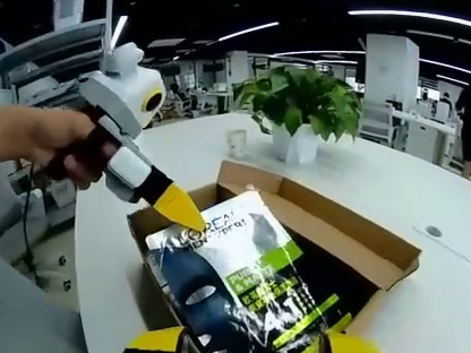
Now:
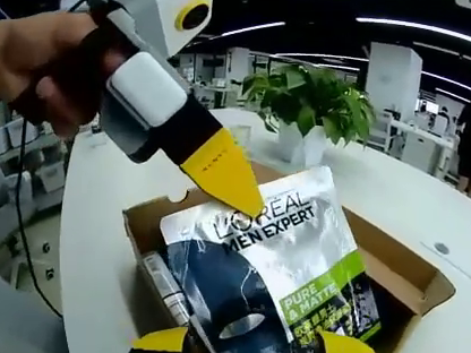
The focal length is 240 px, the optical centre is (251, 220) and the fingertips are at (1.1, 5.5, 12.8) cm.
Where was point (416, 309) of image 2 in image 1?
[381, 284]
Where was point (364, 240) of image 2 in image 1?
[344, 226]
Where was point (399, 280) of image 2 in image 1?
[380, 262]
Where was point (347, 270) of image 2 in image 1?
[287, 257]
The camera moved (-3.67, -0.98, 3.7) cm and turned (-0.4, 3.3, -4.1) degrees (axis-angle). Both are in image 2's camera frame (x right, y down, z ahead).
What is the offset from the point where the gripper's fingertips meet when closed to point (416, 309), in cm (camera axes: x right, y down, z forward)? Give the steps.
In image 1: (381, 284)
Lens distortion: too large to triangulate
Estimated depth ≈ 16.1 cm
Right of the camera ≈ 14.2 cm
Down from the camera ≈ 7.7 cm
Offset = (right, down, depth) - fingertips = (14.2, 7.7, 16.1) - (1.1, 5.5, 12.8) = (13.1, 2.2, 3.3) cm
Would closing now pinch that exact spot? no
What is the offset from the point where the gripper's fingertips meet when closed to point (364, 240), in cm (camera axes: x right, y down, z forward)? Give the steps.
In image 1: (344, 226)
Lens distortion: too large to triangulate
Estimated depth ≈ 34.1 cm
Right of the camera ≈ 17.4 cm
Down from the camera ≈ 3.1 cm
Offset = (right, down, depth) - fingertips = (17.4, 3.1, 34.1) - (1.1, 5.5, 12.8) = (16.3, -2.4, 21.3) cm
Would closing now pinch that exact spot? no
